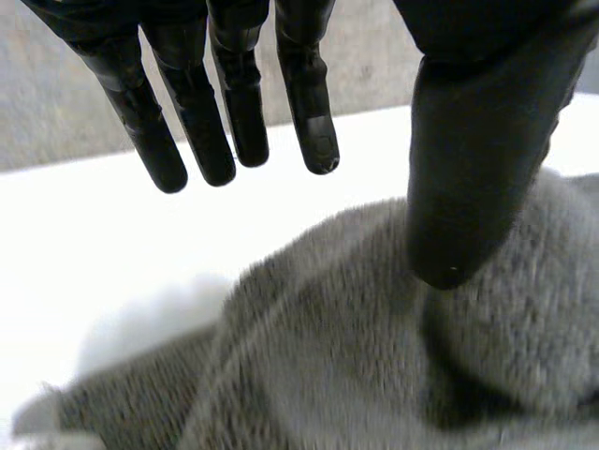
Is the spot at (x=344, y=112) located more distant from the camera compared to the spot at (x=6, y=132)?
Yes.
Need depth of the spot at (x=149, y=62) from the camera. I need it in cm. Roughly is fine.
52 centimetres.
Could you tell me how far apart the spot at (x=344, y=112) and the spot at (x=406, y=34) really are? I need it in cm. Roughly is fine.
19 centimetres.
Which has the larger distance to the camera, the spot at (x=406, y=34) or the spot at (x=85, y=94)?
The spot at (x=406, y=34).
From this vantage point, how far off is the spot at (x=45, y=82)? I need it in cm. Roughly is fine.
48 centimetres.
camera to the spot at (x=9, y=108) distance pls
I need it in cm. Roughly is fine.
48 centimetres.
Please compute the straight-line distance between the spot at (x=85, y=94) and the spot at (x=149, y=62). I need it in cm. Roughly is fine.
10 centimetres.
